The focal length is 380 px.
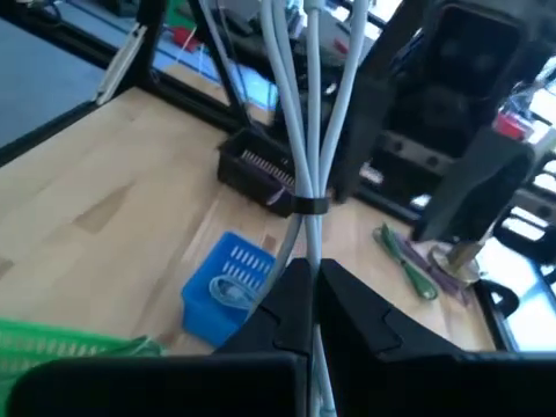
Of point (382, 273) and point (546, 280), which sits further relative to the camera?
point (546, 280)

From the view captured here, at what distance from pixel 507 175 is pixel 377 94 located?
0.081m

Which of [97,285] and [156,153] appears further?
[156,153]

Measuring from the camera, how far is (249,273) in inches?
17.52

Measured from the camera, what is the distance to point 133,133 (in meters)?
0.592

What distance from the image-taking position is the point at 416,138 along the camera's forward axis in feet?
0.704

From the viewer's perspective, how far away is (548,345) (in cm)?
235.1

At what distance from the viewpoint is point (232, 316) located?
1.358ft

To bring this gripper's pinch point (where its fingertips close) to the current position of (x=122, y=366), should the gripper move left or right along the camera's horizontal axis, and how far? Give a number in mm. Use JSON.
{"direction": "left", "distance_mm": 27}

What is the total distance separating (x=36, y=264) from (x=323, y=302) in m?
0.373

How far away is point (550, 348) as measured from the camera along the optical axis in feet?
7.677

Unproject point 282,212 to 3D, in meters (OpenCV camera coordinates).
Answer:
(0.007, 0.006, 0.588)

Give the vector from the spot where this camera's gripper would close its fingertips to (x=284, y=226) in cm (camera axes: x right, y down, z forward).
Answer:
(-0.2, 0.9, 47.7)

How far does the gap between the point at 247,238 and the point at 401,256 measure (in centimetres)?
28.7

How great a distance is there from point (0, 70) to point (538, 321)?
3.655m

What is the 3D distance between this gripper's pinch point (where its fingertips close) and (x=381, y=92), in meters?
0.129

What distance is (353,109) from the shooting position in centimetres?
19.9

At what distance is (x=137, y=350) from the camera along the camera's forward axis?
0.883ft

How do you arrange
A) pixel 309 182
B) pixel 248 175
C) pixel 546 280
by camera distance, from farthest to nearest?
pixel 546 280, pixel 248 175, pixel 309 182

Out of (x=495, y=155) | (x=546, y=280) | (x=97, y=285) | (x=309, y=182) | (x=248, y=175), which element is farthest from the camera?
(x=546, y=280)

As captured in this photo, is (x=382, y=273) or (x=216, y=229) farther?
(x=382, y=273)

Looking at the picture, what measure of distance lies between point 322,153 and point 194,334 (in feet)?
1.064

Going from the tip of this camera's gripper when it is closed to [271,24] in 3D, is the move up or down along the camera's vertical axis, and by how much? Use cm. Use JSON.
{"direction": "up", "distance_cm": 6.7}

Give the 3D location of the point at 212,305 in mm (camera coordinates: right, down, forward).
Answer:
(-72, 107, 416)

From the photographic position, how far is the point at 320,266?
0.097 meters

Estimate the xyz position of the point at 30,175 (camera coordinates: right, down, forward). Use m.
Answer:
(-0.292, -0.039, 0.444)
